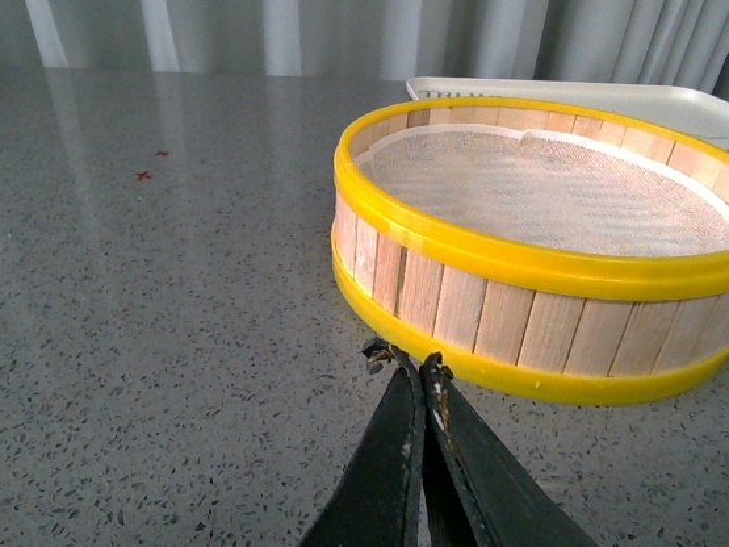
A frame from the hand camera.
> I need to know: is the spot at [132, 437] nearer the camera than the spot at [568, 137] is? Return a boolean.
true
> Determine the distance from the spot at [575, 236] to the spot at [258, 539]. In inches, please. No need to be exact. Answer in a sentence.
The spot at [575, 236] and the spot at [258, 539] are 8 inches apart.
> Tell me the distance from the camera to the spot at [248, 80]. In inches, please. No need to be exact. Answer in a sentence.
The spot at [248, 80] appears at a camera distance of 26 inches.
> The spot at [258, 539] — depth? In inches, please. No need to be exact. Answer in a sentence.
The camera is separated from the spot at [258, 539] by 6 inches.
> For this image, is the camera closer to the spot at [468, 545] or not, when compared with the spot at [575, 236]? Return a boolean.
true
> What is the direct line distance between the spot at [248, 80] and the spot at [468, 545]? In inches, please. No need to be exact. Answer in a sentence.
Measured point to point, the spot at [248, 80] and the spot at [468, 545] are 27 inches apart.
